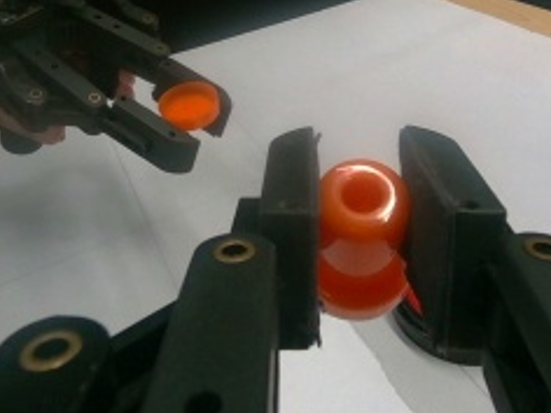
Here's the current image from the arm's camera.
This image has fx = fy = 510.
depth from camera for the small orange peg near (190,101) 22.5 centimetres
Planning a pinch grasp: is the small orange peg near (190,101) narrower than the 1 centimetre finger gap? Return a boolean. false
